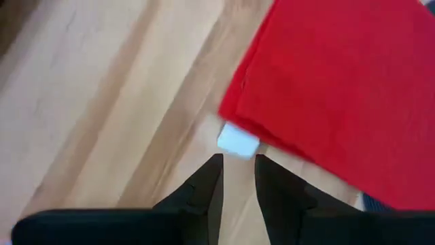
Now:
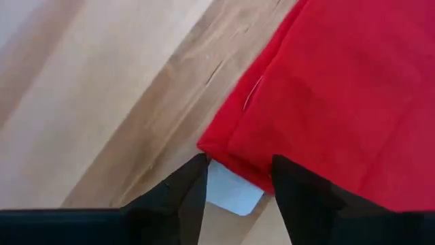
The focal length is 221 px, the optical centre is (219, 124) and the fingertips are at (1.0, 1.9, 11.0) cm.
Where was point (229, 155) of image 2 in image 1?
[237, 118]
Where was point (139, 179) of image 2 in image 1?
[183, 139]
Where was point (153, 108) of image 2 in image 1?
[187, 94]
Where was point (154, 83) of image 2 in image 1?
[185, 80]
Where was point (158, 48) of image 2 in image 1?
[185, 56]
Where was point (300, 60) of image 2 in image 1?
[272, 54]
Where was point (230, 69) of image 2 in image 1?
[229, 65]
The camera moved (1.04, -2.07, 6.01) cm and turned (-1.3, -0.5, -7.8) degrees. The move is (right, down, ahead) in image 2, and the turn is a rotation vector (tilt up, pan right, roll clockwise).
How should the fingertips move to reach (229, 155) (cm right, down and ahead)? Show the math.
Match in image 1: (237, 118)
Lens distortion: small
Corrected for the turn = (237, 118) rotated by (1.3, 0.5, 7.8) degrees = (240, 116)
Shift in y = 116 - 155 = -39 px
Pixels from centre = 116 - 124 = -8 px
Depth = (focal length * move down - pixels from centre * move ahead) / shift = (221 * (-2.07) - (-8) * 6.01) / (-39) = (-457.47 - (-48.08)) / (-39) = -409.39 / (-39) = 10.5 cm
Right of the camera = (x - centre x) * depth / focal length = (229 - 219) * 10.5 / 221 = 0.5 cm
Down from the camera = (y - centre y) * depth / focal length = (155 - 124) * 10.5 / 221 = 1.5 cm
Offset = (right, down, depth) - fingertips = (0.5, 1.5, 10.5) - (1.0, 1.9, 11.0) = (-0.5, -0.4, -0.5) cm
Would the fingertips close on that exact spot? yes
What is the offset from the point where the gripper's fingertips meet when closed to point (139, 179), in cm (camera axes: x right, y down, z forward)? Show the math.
Match in image 1: (183, 139)
Lens distortion: small
Corrected for the turn = (183, 139) rotated by (1.3, 0.5, 7.8) degrees = (184, 129)
Shift in y = 129 - 179 = -50 px
Pixels from centre = 129 - 124 = 5 px
Depth = (focal length * move down - pixels from centre * move ahead) / shift = (221 * (-2.07) - 5 * 6.01) / (-50) = (-457.47 - 30.05) / (-50) = -487.52 / (-50) = 9.8 cm
Right of the camera = (x - centre x) * depth / focal length = (139 - 219) * 9.8 / 221 = -3.5 cm
Down from the camera = (y - centre y) * depth / focal length = (179 - 124) * 9.8 / 221 = 2.4 cm
Offset = (right, down, depth) - fingertips = (-3.5, 2.4, 9.8) - (1.0, 1.9, 11.0) = (-4.5, 0.5, -1.2) cm
Would the fingertips close on that exact spot? maybe
